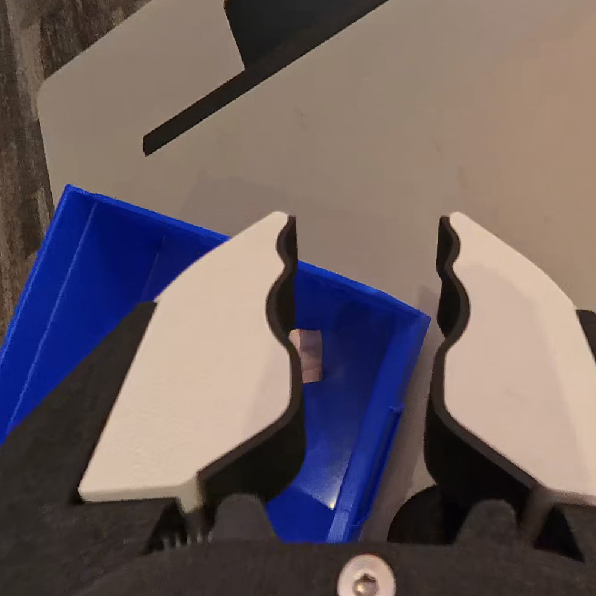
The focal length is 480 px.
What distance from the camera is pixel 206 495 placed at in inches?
2.75

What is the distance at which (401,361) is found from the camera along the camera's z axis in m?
0.310

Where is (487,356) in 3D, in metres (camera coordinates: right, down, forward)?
(0.033, 0.010, 0.080)

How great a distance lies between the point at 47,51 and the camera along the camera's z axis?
1.935 metres

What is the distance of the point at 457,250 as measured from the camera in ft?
0.361

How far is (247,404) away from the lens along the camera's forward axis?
0.077 m

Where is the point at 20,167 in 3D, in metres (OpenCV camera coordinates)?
(-0.991, -0.499, 1.920)

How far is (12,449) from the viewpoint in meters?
0.076

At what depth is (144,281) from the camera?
1.619 ft

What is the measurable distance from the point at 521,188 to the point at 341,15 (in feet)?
0.779

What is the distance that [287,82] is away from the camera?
0.439m

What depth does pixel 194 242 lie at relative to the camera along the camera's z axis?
0.462 m

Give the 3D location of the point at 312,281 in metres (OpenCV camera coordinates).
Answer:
(0.016, -0.016, 0.402)
